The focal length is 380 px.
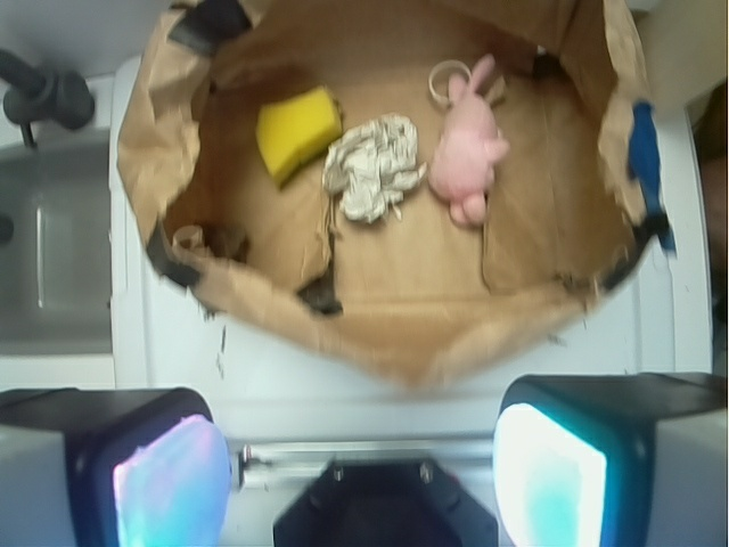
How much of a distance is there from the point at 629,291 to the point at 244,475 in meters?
0.31

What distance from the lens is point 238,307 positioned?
14.8 cm

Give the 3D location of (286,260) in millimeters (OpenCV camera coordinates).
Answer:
(-42, -13, 262)

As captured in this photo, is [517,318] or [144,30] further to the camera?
[144,30]

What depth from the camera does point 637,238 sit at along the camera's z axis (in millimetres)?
134

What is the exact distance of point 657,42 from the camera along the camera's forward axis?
0.779ft

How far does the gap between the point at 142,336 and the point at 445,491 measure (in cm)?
24.1

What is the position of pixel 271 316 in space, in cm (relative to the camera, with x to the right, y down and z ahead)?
(-2.8, 1.4, 14.3)

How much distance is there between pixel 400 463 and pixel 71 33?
0.39m

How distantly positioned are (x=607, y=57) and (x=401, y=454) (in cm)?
25.7

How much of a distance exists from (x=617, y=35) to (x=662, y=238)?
93mm

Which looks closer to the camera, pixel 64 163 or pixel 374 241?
pixel 374 241

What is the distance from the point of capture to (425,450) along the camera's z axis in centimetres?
25.8

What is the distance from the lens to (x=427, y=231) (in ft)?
0.85

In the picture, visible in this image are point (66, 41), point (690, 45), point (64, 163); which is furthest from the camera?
point (64, 163)

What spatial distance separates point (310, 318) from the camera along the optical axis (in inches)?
5.46

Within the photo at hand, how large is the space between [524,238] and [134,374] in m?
0.30

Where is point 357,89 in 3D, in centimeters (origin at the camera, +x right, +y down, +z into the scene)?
(0.8, -13.7, 26.8)

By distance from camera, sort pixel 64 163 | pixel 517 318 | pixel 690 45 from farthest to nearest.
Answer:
pixel 64 163 → pixel 690 45 → pixel 517 318

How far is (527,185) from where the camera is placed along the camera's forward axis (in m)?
0.26

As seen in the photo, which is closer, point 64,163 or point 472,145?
point 472,145

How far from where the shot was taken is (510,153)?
0.26 metres

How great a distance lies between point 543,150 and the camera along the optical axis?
25.8 centimetres
